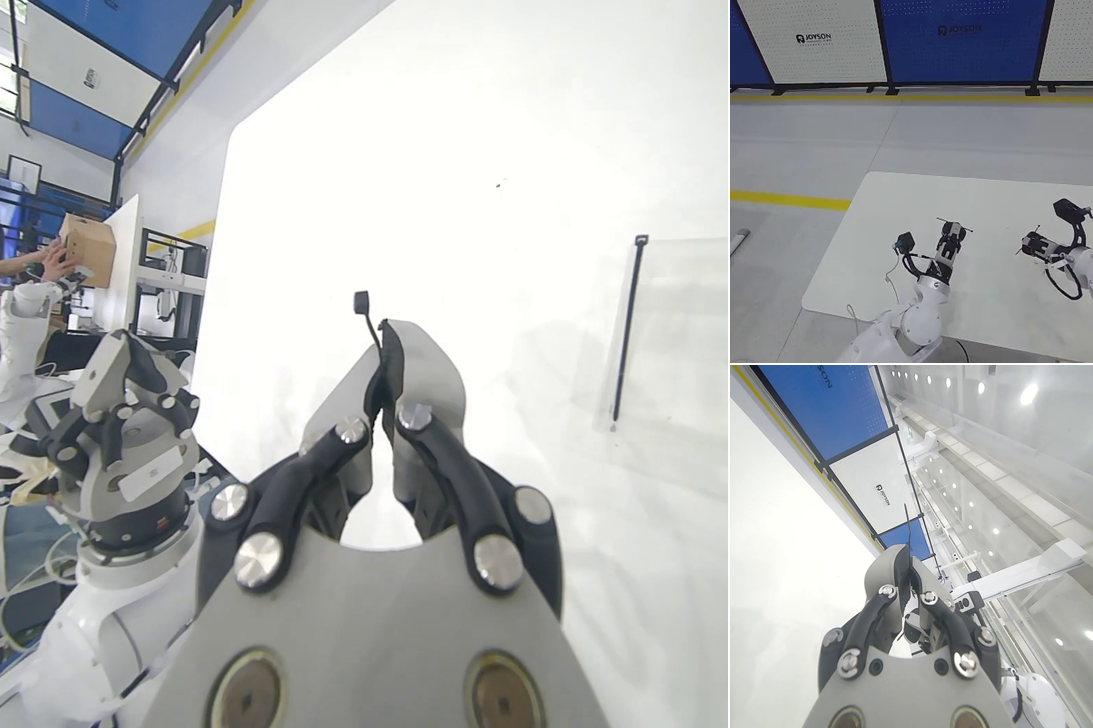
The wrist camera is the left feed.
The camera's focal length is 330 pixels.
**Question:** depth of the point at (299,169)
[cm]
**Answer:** 40.7 cm

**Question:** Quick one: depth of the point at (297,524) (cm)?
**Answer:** 6.6 cm

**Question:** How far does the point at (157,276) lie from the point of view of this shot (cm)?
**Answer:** 142.1 cm

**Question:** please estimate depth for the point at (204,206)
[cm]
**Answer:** 238.8 cm

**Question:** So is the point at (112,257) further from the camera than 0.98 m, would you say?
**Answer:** yes

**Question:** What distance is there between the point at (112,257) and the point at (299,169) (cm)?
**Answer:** 147.5 cm

